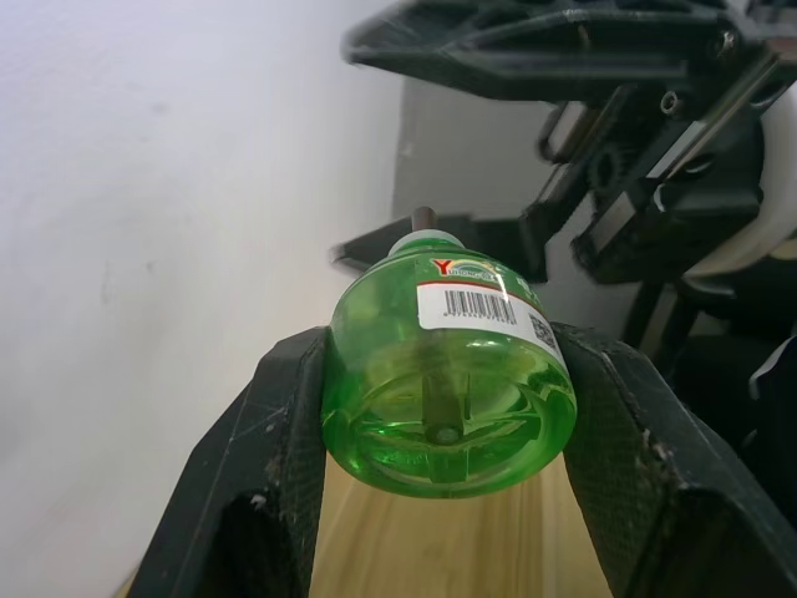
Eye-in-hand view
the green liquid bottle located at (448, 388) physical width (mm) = 40
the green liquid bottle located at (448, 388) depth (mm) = 77
